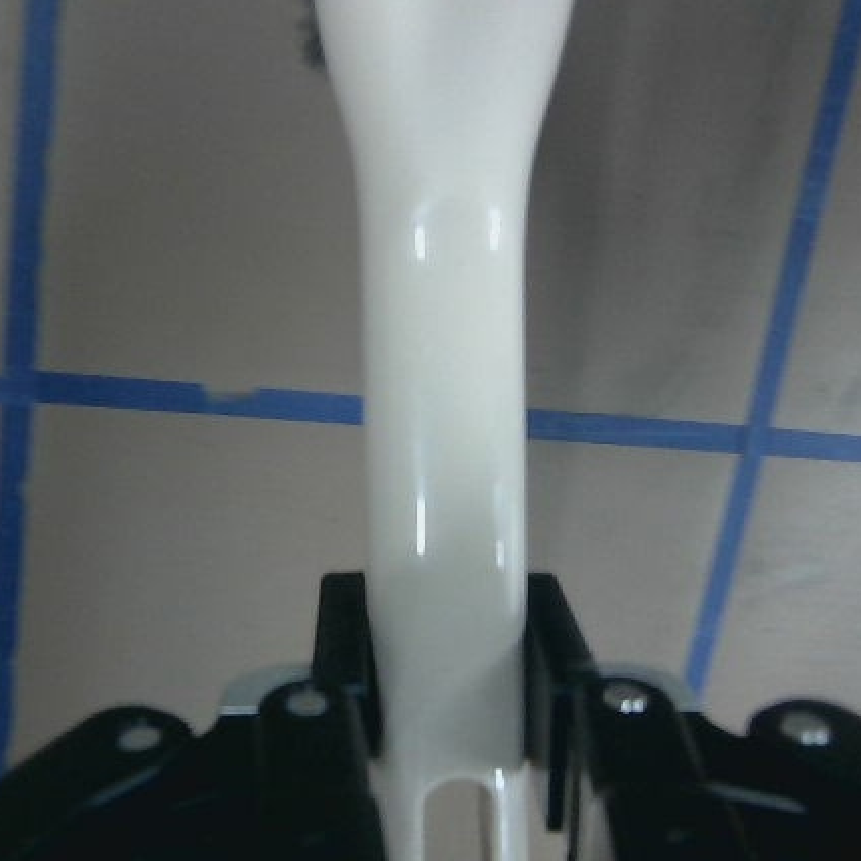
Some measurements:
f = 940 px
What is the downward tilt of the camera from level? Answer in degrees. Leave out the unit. 69
